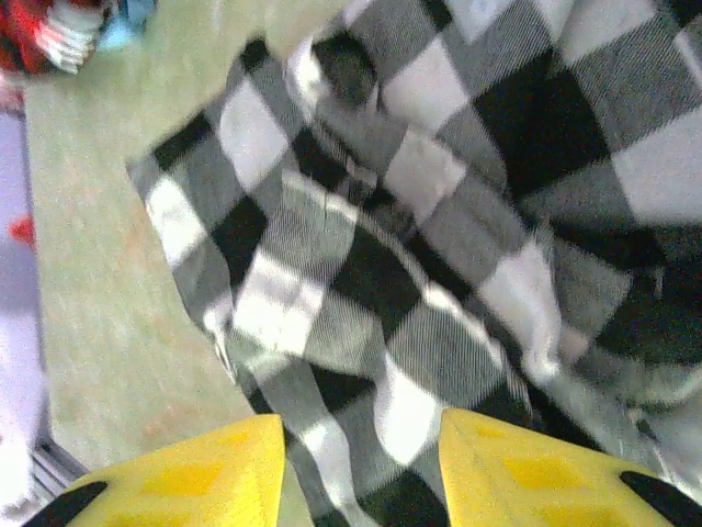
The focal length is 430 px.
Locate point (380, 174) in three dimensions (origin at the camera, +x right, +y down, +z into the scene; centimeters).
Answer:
(1.1, -3.8, 18.2)

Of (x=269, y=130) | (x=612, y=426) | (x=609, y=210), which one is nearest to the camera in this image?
(x=612, y=426)

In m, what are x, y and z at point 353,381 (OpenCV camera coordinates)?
(0.000, 0.056, 0.205)

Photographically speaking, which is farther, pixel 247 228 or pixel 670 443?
pixel 247 228

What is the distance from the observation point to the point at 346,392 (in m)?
0.209

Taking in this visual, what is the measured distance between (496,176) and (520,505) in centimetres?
13.9

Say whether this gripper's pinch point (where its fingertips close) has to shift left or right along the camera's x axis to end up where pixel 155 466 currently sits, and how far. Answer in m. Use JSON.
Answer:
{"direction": "left", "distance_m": 0.034}

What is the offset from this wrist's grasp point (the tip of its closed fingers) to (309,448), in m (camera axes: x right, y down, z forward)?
(-0.026, 0.065, 0.141)

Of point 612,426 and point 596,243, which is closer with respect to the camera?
point 612,426

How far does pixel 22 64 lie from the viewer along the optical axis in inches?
15.07

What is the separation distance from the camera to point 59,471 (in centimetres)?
57.3

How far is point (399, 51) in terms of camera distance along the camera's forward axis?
19.4 cm

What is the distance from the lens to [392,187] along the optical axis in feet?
0.603

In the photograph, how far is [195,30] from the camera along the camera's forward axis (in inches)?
12.30

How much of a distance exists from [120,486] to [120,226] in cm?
40.0

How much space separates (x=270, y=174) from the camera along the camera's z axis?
22.0 cm

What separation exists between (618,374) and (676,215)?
5.6 centimetres

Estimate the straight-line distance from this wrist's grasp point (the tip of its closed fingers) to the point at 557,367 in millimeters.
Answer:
74

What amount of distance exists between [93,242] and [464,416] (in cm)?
46.8

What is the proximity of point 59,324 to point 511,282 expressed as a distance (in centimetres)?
56.8

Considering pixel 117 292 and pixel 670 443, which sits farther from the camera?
pixel 117 292

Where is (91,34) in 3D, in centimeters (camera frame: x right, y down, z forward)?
(-20.4, -17.8, 32.8)

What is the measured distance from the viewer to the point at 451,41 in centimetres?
18.0

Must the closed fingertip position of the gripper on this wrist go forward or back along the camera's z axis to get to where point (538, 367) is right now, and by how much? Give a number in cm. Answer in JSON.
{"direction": "forward", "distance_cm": 4.3}

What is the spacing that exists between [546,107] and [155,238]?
0.324m

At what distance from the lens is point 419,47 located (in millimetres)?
189

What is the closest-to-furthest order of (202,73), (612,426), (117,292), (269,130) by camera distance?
(612,426), (269,130), (202,73), (117,292)
